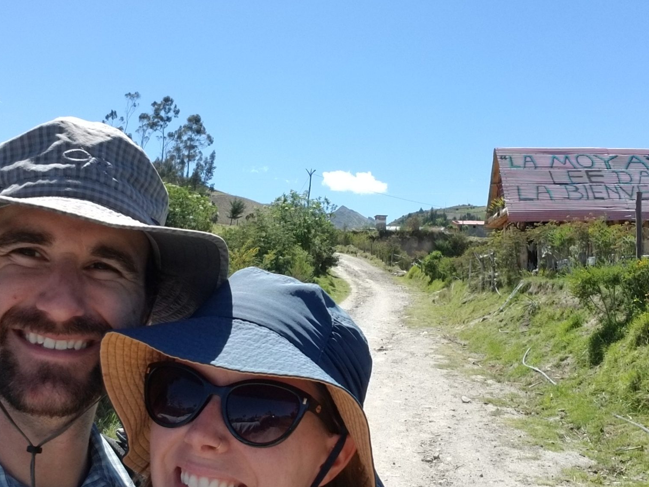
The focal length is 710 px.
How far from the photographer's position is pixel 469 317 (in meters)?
20.1

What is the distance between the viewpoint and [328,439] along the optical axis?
1666 mm

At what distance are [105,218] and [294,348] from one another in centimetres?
52

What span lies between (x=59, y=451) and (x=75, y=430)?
61 millimetres

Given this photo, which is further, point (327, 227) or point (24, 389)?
point (327, 227)

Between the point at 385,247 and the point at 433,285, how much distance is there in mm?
22603

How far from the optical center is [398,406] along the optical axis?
10105 millimetres

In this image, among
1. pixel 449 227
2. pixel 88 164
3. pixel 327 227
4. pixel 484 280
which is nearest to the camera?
pixel 88 164

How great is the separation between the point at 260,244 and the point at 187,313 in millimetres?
27624

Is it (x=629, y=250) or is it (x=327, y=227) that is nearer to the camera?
(x=629, y=250)

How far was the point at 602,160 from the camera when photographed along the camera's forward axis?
2754 centimetres

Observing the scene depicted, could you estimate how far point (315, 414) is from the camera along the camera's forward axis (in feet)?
5.29

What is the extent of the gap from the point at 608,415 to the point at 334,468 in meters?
8.42

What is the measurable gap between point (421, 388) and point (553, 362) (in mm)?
2470

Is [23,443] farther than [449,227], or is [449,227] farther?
[449,227]

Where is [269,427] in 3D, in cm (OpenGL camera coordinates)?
(-12, -41, -155)

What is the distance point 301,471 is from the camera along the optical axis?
5.31ft

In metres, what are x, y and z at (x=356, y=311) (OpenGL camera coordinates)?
(1.03, -2.23, -23.17)

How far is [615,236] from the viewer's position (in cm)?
1674

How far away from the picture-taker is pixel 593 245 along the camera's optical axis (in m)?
17.3

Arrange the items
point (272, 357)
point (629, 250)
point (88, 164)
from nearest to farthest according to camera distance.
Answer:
point (272, 357)
point (88, 164)
point (629, 250)

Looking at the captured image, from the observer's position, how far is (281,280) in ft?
5.70

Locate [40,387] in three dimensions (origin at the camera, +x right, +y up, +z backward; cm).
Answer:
(-66, -33, -162)
